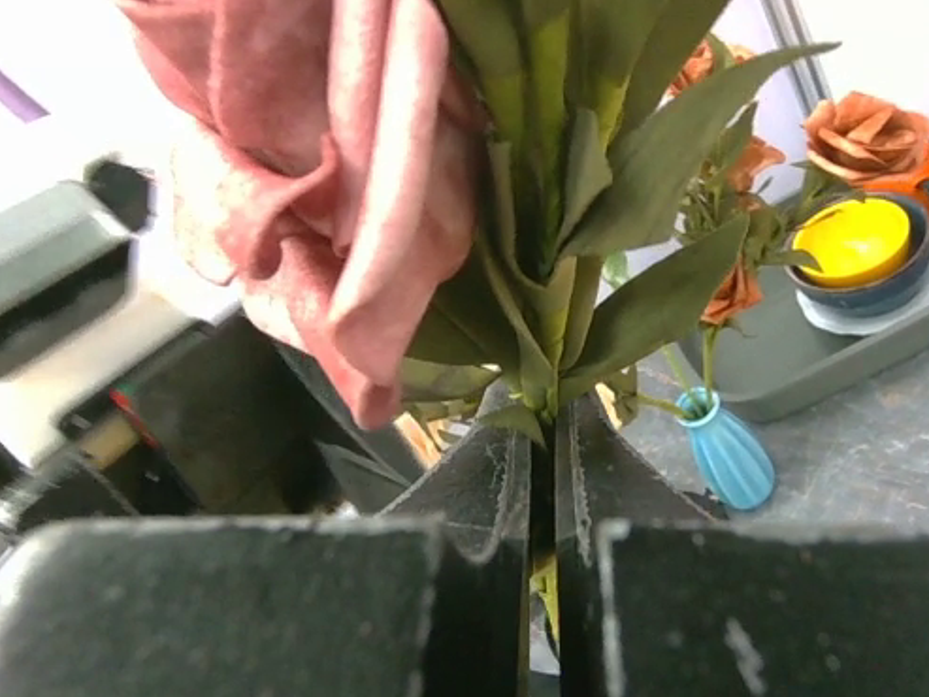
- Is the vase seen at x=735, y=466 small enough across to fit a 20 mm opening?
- No
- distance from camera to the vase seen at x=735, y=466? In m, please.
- 0.613 m
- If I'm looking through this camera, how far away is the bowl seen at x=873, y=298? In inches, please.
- 26.9 in
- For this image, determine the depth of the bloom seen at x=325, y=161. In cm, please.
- 7.9 cm
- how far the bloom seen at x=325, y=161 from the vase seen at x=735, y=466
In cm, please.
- 58.6 cm
